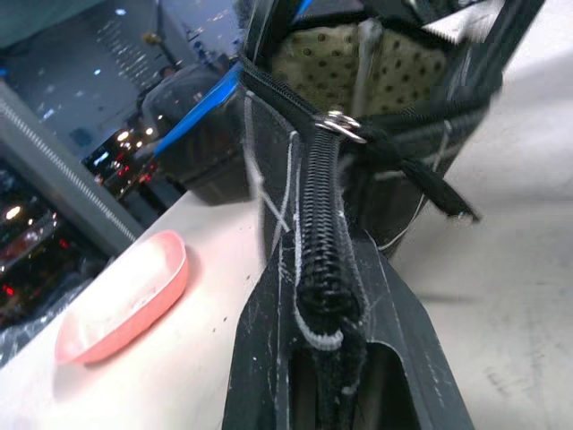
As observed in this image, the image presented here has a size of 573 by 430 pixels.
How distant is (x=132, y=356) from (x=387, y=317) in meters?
0.296

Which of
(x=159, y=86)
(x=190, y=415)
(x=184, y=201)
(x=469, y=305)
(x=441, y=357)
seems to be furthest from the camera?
(x=159, y=86)

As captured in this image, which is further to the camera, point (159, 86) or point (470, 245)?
point (159, 86)

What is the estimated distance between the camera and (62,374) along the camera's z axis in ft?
1.119

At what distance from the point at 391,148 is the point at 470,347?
0.112 m

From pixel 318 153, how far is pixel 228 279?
0.253m

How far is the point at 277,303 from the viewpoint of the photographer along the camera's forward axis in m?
0.065

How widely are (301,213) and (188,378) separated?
214 mm

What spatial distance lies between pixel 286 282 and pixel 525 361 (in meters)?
0.122

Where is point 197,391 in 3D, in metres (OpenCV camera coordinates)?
(-0.057, 0.110, 0.222)

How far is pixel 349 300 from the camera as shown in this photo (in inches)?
2.28

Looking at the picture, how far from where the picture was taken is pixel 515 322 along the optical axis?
14.9 cm

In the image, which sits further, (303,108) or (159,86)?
(159,86)

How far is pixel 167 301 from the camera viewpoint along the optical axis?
31.9cm

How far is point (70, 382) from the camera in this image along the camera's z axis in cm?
32.0

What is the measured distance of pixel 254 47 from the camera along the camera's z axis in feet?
0.492

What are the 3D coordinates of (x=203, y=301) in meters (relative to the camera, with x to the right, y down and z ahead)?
(-0.072, 0.073, 0.307)

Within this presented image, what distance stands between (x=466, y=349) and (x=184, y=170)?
1.211ft

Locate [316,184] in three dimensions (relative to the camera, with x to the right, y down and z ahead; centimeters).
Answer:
(0.6, -0.6, 7.0)

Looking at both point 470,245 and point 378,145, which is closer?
point 378,145

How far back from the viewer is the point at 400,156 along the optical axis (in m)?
0.084

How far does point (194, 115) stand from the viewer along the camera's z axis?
367 mm

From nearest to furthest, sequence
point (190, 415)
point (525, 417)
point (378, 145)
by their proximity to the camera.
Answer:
point (378, 145), point (525, 417), point (190, 415)
